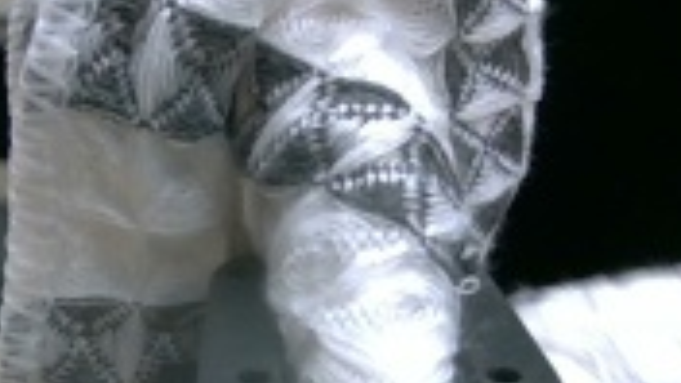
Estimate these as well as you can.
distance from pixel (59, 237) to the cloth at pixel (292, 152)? 0.04m.
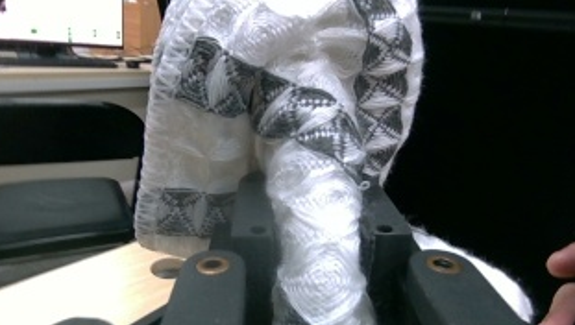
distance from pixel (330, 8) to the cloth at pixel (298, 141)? 0.03m.
